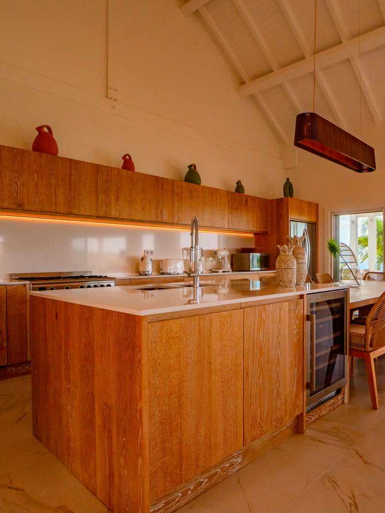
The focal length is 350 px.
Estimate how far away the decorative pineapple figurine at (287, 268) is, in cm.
233.6
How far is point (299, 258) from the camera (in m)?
2.547
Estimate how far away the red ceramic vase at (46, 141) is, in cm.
366.8
